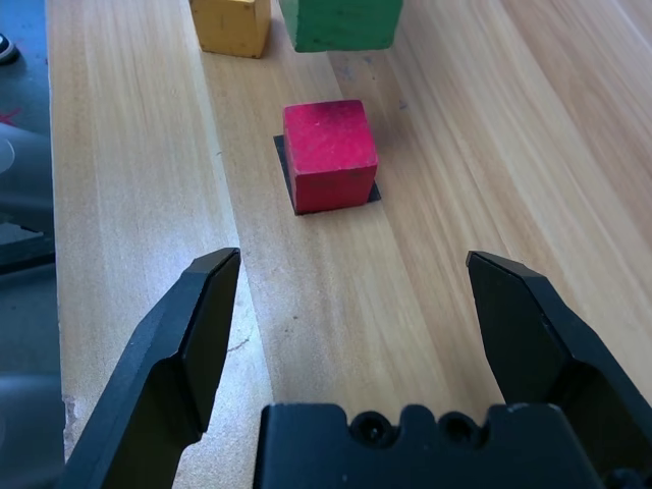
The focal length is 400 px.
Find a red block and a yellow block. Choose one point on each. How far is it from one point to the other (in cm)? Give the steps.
Red block: pixel (331, 157), depth ≈ 18.7 cm
Yellow block: pixel (229, 25), depth ≈ 23.8 cm
Offset across the image ≈ 10.8 cm
Depth offset = 23.8 − 18.7 = 5.1 cm
Straight-line distance = √(offset across the image² + depth offset²) = √(10.8² + 5.1²) = 11.9 cm
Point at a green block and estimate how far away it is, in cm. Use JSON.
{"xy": [320, 24], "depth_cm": 15.3}
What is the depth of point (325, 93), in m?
0.25
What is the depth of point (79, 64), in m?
0.25
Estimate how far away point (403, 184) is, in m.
0.23
